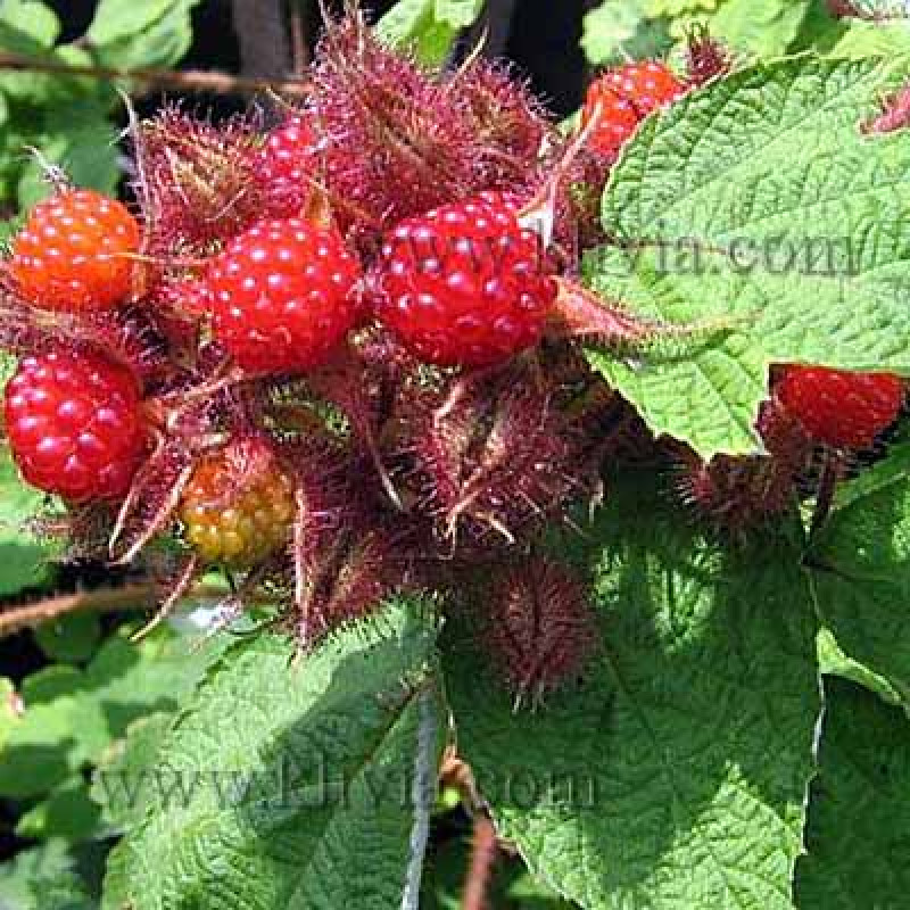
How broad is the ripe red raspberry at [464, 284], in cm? Approx. 1.3 cm
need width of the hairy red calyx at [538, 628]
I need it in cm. Approx. 1.0 cm
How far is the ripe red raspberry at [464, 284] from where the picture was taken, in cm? Approx. 22.4 cm
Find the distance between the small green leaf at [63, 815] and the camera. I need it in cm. Approx. 40.4 cm
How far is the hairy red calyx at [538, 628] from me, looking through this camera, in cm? Approx. 24.6 cm
